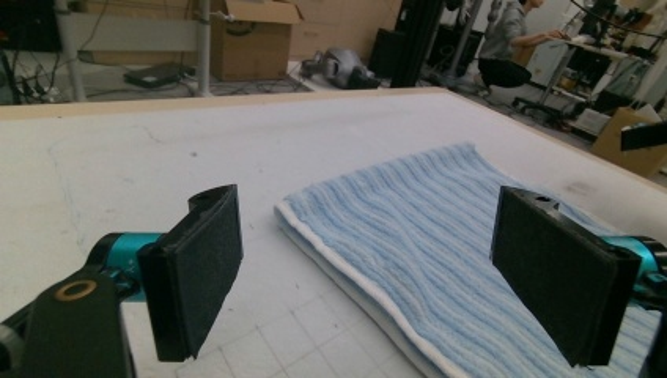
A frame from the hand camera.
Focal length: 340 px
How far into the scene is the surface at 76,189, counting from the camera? I'd say 22.4 cm.
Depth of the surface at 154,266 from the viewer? 6.4 cm.
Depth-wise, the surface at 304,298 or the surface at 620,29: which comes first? It's the surface at 304,298.
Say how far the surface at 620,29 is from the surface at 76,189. Estimated: 413.4 cm.
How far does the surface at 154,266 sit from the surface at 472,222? 27.2 cm or so.
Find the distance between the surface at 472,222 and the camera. The surface at 472,222 sits about 28.9 cm away.
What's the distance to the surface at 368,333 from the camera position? About 18.0 cm from the camera.
